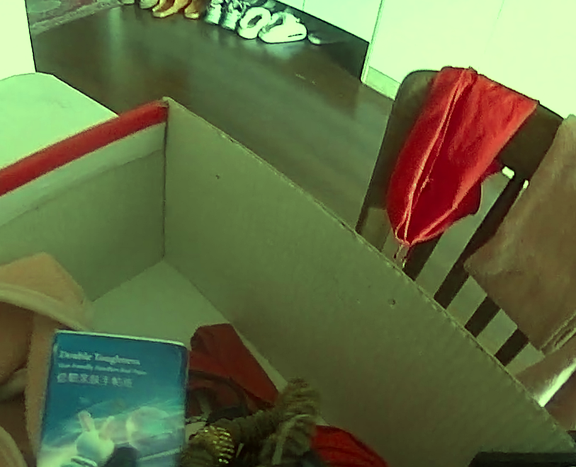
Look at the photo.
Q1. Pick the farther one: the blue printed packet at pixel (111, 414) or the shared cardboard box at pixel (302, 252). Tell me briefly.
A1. The shared cardboard box.

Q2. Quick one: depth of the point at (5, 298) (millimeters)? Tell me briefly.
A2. 173 millimeters from the camera.

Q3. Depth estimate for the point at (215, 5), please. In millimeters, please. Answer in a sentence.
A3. It's roughly 2190 millimeters from the lens.

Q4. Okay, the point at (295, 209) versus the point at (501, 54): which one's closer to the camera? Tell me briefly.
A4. Should be the point at (295, 209).

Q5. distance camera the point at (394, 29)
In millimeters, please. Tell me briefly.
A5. Depth: 1780 millimeters.

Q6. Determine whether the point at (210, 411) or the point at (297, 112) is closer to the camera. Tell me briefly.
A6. Closer: the point at (210, 411)

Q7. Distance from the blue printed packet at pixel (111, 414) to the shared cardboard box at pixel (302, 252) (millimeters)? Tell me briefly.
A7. 92 millimeters

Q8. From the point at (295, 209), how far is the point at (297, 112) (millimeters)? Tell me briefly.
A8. Looks like 1632 millimeters.

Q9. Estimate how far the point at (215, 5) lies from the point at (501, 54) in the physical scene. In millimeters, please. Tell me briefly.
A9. 1250 millimeters or so.

